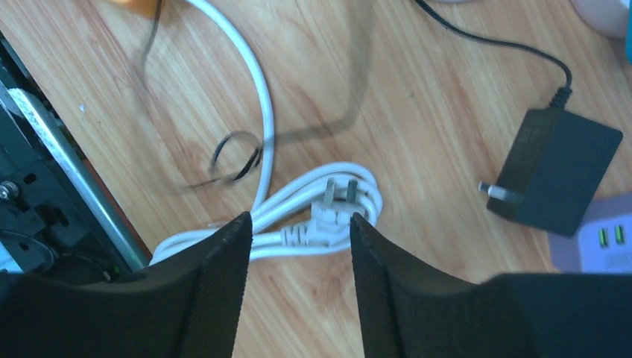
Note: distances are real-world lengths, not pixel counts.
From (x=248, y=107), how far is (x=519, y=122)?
187mm

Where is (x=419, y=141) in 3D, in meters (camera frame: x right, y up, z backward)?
(0.074, 0.025, -0.224)

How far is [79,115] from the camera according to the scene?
0.764 feet

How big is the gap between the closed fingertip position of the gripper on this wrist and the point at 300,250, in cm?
7.0

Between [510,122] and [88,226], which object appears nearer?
[510,122]

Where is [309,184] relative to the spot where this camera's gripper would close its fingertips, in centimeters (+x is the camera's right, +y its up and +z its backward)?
(0.4, 1.5, -6.4)

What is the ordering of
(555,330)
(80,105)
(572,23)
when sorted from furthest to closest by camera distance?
(80,105) → (572,23) → (555,330)

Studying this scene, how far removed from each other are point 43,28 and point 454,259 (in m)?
0.338

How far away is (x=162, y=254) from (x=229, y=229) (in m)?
0.147

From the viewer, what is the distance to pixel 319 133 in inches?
8.91

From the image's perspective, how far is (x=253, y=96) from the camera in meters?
0.224

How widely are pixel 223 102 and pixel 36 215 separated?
173mm

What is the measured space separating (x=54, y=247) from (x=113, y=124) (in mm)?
110

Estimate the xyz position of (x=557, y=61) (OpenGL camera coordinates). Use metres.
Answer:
(0.158, 0.074, -0.204)

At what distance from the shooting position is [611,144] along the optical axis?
0.618 ft

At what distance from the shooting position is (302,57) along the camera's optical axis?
0.218 meters

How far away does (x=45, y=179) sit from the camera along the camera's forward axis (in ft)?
0.788

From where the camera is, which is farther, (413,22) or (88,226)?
(88,226)

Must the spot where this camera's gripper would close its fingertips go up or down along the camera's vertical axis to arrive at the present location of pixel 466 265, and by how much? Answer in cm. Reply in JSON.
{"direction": "down", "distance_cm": 4.7}

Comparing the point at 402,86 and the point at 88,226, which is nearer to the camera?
the point at 402,86

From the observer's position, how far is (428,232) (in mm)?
235

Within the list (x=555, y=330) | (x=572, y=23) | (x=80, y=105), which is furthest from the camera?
(x=80, y=105)

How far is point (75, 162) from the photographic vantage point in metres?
0.242

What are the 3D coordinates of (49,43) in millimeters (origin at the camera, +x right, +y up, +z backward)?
(-186, 94, -224)

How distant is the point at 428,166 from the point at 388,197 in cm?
3.5

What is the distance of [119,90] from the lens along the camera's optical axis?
22.8 cm

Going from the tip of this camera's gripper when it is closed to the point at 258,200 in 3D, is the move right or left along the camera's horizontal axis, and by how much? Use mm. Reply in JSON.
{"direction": "left", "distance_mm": 33}
